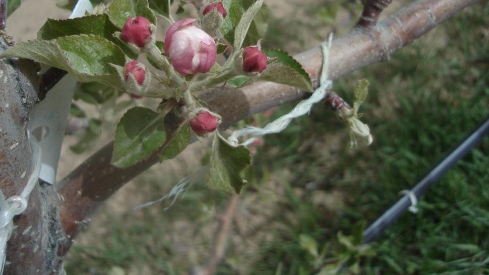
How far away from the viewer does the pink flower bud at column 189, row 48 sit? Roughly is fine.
It's 28 cm away.

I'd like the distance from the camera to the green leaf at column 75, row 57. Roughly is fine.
It's roughly 29 cm from the lens.

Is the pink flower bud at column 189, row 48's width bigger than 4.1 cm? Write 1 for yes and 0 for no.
0

